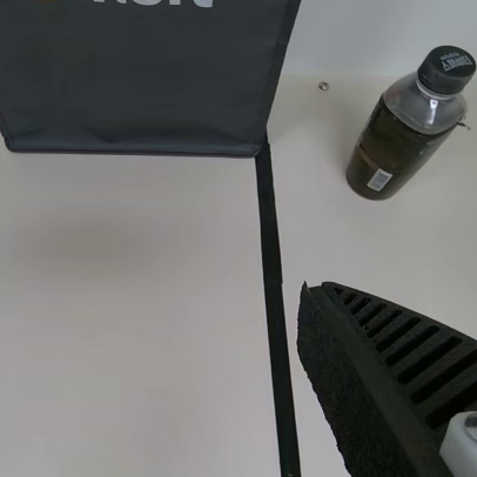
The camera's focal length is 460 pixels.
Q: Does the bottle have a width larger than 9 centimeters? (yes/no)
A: No
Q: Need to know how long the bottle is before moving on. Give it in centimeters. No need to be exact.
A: 16
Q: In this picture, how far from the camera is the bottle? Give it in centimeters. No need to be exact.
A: 40
